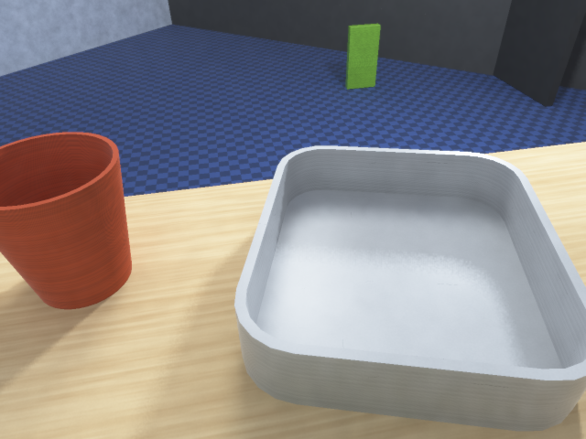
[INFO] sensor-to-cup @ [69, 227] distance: 0.221 meters
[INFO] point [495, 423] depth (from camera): 0.196 meters
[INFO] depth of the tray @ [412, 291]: 0.262 meters
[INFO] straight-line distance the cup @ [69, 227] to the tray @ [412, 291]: 0.193 meters
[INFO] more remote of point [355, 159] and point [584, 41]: Point [584, 41]
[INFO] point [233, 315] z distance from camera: 0.254 meters
